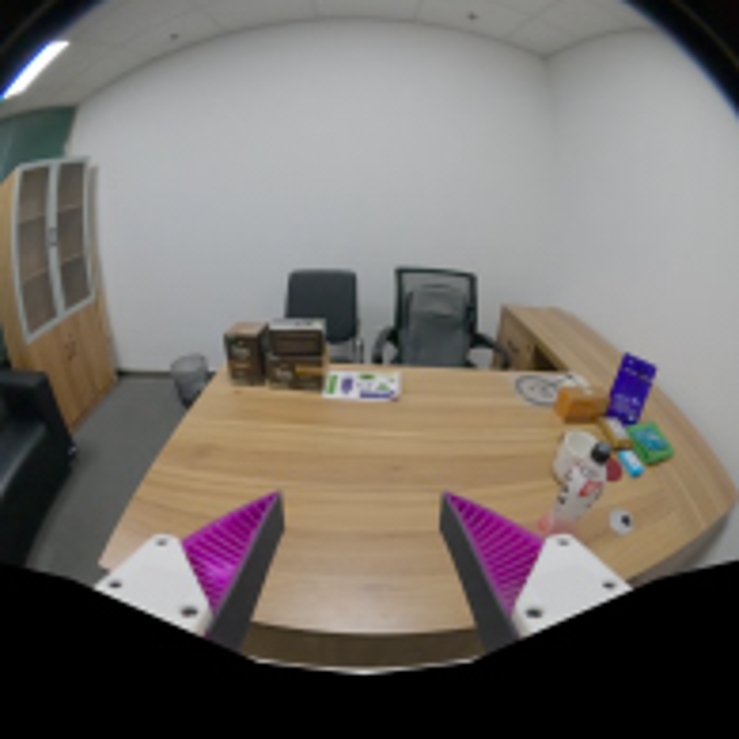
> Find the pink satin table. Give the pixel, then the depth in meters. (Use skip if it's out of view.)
skip
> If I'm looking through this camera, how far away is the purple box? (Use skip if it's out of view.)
0.69 meters
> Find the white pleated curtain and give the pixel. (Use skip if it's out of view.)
skip
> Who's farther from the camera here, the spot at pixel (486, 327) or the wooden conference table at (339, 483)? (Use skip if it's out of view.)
the spot at pixel (486, 327)
